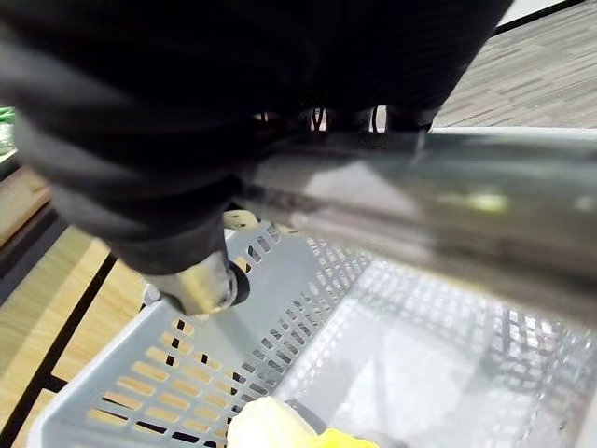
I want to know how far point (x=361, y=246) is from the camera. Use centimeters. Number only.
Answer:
6.1
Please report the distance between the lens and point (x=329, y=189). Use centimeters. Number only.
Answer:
6.0
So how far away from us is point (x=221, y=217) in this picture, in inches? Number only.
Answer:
2.9
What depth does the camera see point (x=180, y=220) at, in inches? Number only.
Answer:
2.5
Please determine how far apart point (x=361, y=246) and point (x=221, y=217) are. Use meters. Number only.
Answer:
0.036
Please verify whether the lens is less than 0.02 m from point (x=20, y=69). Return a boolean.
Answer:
false
